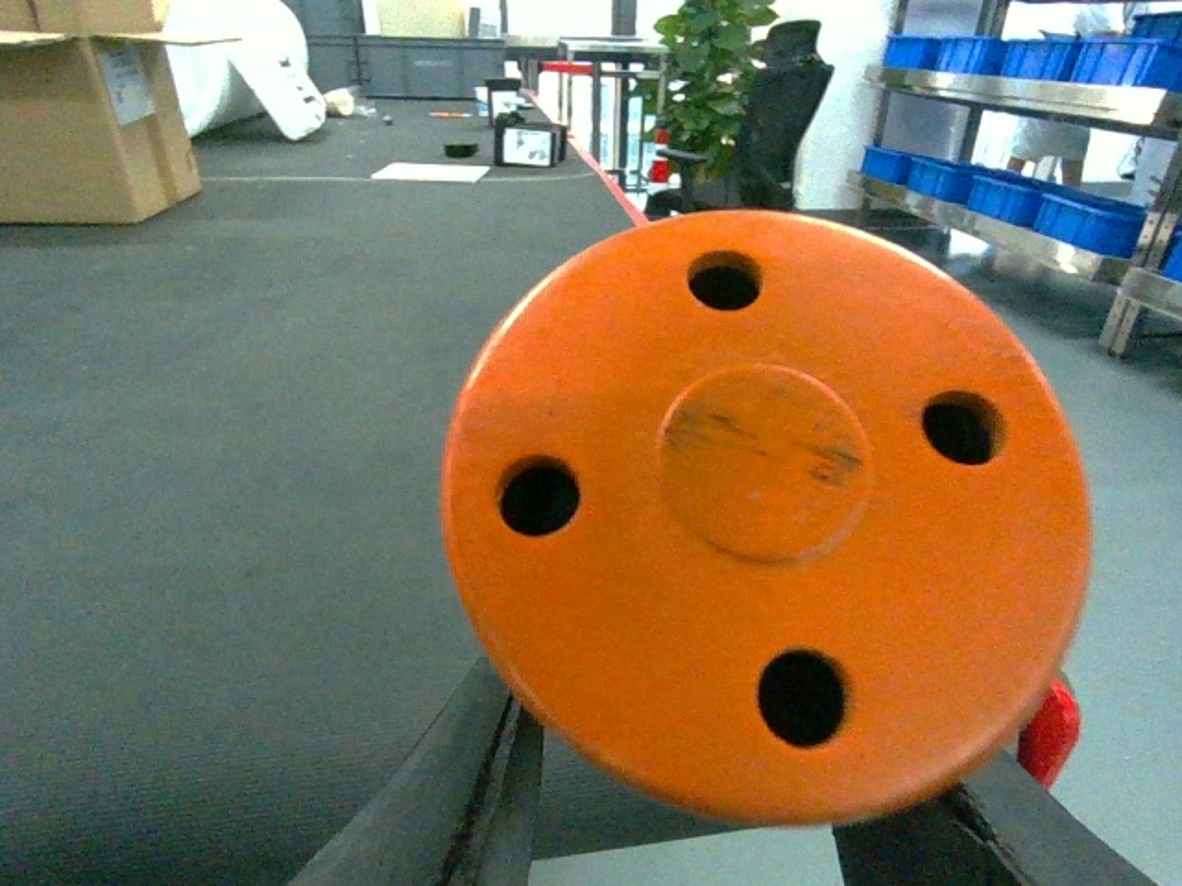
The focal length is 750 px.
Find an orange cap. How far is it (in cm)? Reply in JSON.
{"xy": [769, 521], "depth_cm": 7.3}
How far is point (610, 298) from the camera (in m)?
0.077
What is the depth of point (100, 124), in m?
1.024
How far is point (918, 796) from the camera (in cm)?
6.5
